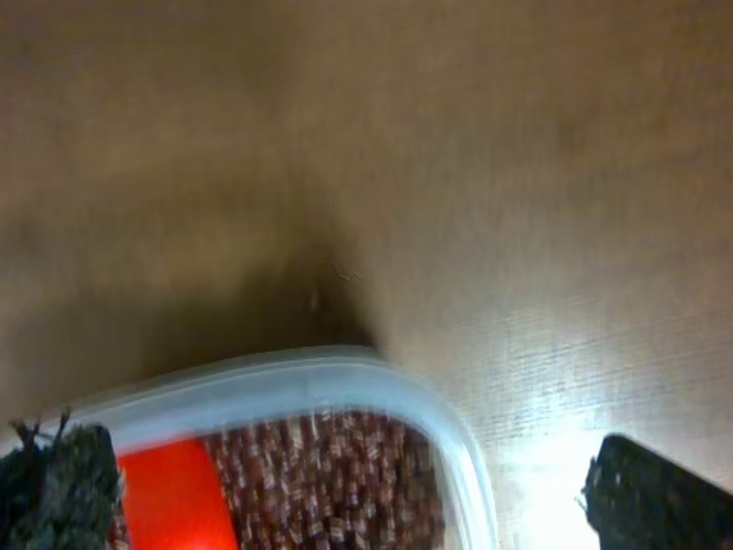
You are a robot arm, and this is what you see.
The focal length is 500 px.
in gripper frame, up/down to the orange scoop in inches?
2.8 inches down
What's the sideways correction so the jaws line up with the orange scoop in inches?
2.4 inches left
